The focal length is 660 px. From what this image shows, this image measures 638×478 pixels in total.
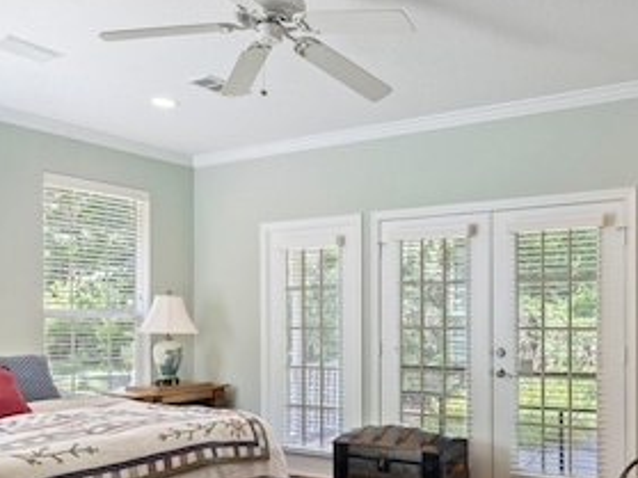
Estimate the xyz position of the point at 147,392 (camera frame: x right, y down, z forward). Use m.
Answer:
(-1.27, 1.18, 5.14)

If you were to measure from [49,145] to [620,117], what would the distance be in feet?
13.1

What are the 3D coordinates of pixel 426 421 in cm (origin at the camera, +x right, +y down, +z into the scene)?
(77, 131, 453)

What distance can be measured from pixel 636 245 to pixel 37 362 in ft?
13.0

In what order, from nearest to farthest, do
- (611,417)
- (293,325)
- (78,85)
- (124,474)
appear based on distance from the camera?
1. (124,474)
2. (611,417)
3. (78,85)
4. (293,325)

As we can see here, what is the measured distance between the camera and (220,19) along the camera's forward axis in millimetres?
3446

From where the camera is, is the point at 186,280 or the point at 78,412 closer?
the point at 78,412

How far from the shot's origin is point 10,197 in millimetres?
5026

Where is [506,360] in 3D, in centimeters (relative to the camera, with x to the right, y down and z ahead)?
(126, 81, 422)

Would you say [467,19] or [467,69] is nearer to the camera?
[467,19]

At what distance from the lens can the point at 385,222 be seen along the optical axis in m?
4.92

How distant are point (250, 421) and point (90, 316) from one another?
7.03 feet

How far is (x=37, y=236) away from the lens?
5137 mm

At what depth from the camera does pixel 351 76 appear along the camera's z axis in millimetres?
3085

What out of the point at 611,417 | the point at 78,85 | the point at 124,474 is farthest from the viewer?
the point at 78,85

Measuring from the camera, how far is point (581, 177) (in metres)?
4.09

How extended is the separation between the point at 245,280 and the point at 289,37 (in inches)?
121

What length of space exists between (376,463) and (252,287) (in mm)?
2112

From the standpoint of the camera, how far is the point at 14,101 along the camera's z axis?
4.87 metres

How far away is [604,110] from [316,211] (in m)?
2.28

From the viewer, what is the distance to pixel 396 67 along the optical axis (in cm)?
386

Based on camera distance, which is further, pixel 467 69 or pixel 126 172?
pixel 126 172

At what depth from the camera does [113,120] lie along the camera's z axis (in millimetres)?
5197
